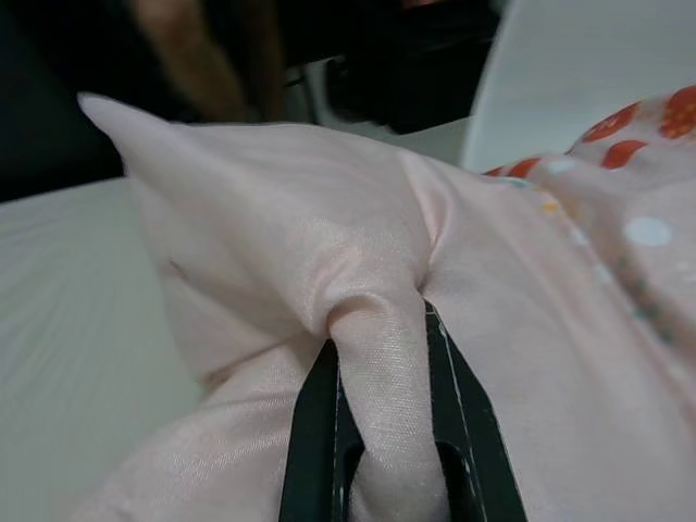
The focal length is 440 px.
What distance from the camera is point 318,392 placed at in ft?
0.25

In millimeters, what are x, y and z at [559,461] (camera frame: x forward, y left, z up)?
(99, -47, -45)

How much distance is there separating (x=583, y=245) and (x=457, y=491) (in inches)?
5.46

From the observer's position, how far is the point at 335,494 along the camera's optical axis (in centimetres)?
6.2

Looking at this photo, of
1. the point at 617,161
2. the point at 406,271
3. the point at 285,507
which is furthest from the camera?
the point at 617,161

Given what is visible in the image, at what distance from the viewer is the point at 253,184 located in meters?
0.11

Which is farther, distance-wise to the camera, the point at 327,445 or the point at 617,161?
the point at 617,161

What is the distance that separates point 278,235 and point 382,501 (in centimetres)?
5.5

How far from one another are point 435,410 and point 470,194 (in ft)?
0.43

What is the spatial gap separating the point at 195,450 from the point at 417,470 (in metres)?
0.06

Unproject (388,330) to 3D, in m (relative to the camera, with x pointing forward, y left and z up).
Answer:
(0.074, -0.006, -0.012)

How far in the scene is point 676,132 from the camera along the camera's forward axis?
0.20 meters

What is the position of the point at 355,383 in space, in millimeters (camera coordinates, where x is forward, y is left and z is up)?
(73, -1, -20)

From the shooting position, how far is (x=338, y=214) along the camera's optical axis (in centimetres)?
9.8

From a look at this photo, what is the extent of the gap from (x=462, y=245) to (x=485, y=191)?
2.15 inches

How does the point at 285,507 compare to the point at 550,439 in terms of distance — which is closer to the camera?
the point at 285,507

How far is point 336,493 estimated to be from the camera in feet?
0.20

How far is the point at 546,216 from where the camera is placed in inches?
7.27

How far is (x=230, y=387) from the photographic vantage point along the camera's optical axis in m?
0.13

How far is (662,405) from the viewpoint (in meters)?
0.12

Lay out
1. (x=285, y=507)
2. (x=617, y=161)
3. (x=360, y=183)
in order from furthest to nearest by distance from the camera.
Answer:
(x=617, y=161) > (x=360, y=183) > (x=285, y=507)

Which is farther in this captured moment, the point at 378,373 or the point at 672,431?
the point at 672,431

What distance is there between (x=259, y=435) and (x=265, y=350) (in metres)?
0.04
